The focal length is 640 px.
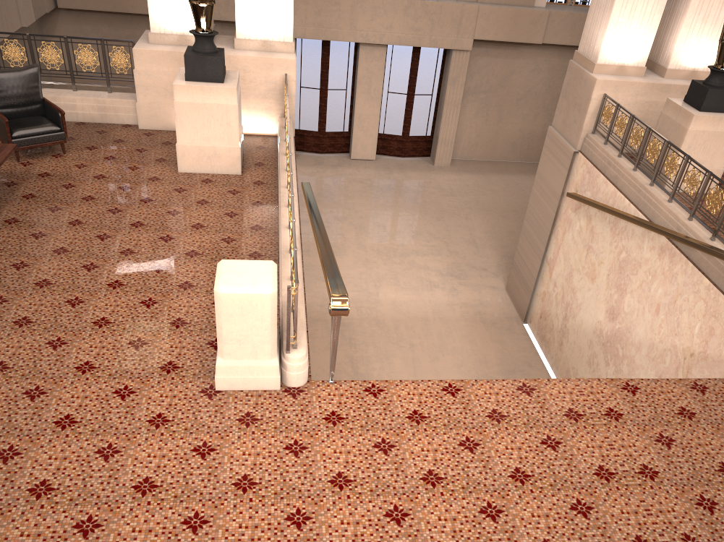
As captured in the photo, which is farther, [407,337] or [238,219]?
[407,337]

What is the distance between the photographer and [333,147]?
1638 cm

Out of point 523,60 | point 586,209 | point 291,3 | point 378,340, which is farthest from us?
point 523,60

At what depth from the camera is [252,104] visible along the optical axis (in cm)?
843

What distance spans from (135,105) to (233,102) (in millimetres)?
2062

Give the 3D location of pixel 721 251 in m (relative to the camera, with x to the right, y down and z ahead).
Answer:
(3.32, -0.18, 5.93)

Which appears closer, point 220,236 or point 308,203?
point 220,236

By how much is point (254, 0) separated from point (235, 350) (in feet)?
17.8

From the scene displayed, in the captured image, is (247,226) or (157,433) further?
(247,226)

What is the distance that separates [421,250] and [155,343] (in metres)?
8.38

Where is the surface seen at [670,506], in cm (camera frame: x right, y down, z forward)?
(190, 145, 377)

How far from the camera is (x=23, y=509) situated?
3375 millimetres

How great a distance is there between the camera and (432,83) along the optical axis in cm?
1586

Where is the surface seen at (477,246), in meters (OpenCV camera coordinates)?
(2.31, -0.49, 12.95)

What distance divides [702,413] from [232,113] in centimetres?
540

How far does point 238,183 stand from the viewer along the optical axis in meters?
7.25

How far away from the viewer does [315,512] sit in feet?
11.5

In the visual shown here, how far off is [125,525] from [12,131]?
5326 mm

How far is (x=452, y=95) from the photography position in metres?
15.6

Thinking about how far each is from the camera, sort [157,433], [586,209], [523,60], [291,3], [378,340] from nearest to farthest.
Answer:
[157,433] < [291,3] < [586,209] < [378,340] < [523,60]

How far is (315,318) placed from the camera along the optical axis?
10.3m

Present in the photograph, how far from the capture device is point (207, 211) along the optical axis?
6618 mm

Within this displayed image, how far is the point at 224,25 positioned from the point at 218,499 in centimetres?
1329
